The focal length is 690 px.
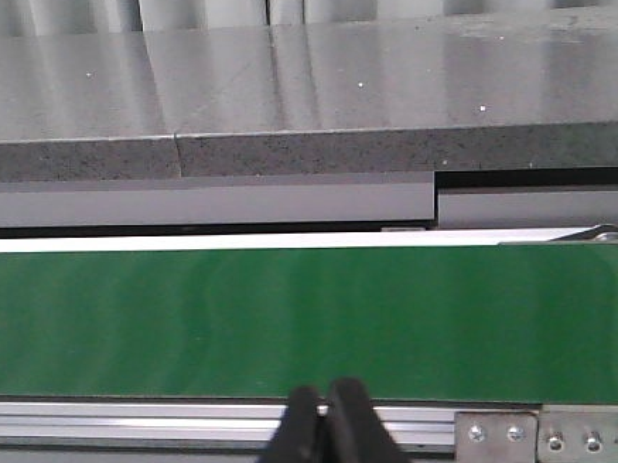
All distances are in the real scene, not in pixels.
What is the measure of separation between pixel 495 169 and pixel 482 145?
0.075 feet

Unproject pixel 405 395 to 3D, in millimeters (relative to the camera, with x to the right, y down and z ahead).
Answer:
(41, 70, 294)

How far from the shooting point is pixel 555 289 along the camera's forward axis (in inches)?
14.14

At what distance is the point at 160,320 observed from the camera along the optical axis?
37.0 cm

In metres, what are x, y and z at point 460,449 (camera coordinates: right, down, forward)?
(0.064, 0.092, 0.288)

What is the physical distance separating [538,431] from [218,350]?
0.500 feet

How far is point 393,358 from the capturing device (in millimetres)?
319

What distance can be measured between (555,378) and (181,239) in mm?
408

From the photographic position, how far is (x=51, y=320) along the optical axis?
38.2cm

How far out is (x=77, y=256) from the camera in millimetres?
449

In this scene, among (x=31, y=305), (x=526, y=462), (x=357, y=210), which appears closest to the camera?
(x=526, y=462)

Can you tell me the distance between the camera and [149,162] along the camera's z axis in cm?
60.6

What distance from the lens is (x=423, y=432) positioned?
29.2 cm

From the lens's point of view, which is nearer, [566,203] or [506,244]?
[506,244]

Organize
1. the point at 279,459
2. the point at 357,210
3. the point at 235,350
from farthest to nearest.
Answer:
the point at 357,210 → the point at 235,350 → the point at 279,459

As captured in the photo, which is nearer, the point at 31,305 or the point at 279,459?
the point at 279,459

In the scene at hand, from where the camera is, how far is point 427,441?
0.961 ft

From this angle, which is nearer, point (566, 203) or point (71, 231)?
point (566, 203)

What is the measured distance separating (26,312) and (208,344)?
119 millimetres

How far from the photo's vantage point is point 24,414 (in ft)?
1.066

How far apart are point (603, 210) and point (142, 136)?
1.296ft

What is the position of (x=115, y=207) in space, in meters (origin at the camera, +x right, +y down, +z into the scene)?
(-0.177, -0.022, 0.640)

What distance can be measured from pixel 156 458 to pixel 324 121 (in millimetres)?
330
